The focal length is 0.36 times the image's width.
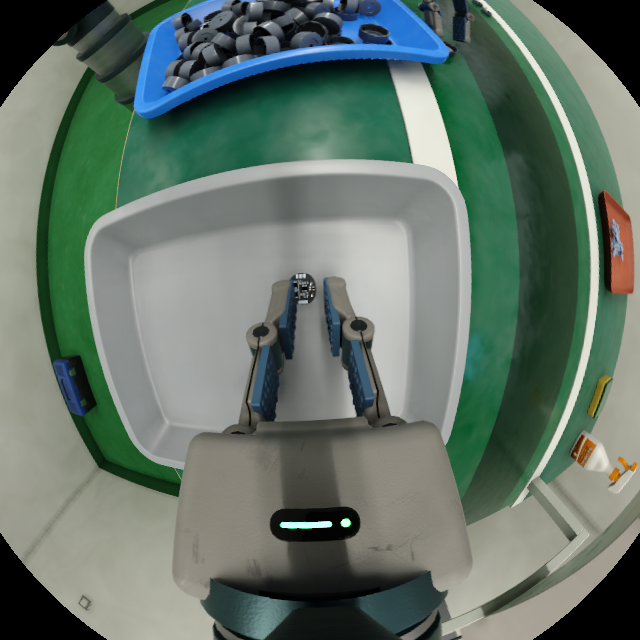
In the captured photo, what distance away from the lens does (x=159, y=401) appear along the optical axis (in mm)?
201

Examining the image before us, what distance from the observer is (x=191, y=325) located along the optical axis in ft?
0.609

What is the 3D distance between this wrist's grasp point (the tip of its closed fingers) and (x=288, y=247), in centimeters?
6.6

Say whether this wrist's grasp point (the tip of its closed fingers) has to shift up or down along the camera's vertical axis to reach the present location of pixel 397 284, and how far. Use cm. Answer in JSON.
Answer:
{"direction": "up", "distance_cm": 2.3}

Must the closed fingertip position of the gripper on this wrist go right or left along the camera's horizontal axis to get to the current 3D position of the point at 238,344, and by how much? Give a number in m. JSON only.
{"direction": "left", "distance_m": 0.064}

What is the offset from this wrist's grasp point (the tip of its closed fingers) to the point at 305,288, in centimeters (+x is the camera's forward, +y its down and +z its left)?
(4.3, -1.8, 0.5)

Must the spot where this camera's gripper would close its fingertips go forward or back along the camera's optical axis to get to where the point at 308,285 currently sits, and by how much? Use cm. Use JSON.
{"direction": "forward", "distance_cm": 4.4}

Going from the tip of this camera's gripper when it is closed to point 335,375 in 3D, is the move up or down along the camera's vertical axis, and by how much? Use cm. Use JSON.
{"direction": "down", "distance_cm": 5.5}

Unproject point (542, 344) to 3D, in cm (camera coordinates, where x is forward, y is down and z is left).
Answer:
(20.9, 3.3, -30.1)

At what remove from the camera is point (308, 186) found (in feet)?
0.455

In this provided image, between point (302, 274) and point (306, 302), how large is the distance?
22 millimetres

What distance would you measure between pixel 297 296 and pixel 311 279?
0.017 meters

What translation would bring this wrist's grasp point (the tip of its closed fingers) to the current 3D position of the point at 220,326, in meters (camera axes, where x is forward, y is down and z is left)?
(0.050, 0.012, 0.080)

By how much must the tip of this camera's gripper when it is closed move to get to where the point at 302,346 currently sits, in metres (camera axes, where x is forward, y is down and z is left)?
(0.056, 0.029, 0.009)

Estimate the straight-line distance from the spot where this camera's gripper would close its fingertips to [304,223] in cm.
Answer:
7.7

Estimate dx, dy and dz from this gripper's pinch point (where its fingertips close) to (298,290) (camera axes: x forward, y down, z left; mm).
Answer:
(44, -16, 11)

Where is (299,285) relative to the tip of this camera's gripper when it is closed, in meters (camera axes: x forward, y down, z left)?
(0.044, -0.020, 0.010)

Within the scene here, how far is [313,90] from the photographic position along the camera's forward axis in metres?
0.145

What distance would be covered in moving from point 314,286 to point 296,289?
0.014 meters

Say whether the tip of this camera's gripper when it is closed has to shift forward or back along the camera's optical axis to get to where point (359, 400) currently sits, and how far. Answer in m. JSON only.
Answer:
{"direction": "back", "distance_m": 0.051}
